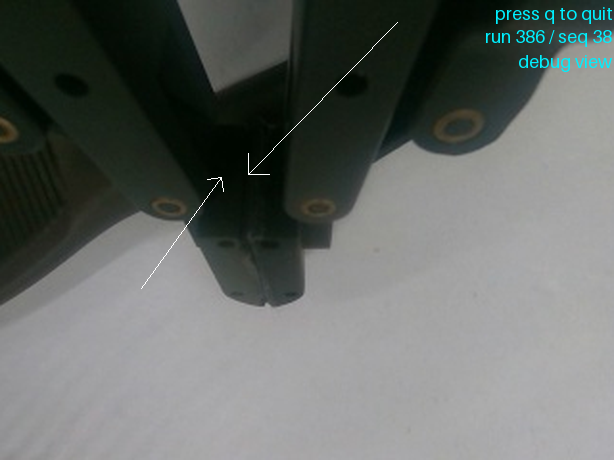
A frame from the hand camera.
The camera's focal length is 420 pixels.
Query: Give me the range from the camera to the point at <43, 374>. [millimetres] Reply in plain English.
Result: Its depth is about 118 mm.
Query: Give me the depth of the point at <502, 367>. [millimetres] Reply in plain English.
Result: Approximately 116 mm.
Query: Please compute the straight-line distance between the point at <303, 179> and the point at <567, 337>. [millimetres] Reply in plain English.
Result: My estimate is 92 mm.
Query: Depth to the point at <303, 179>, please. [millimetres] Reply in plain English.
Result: Close to 72 mm.
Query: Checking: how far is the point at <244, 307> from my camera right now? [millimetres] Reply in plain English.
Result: 116 mm.
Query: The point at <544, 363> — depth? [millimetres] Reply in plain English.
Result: It's about 116 mm away.
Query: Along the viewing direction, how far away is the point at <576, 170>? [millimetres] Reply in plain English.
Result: It's 111 mm away.
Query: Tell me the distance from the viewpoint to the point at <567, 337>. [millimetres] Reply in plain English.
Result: It's about 116 mm away.
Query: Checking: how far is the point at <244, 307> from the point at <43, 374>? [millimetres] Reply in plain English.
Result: My estimate is 63 mm.
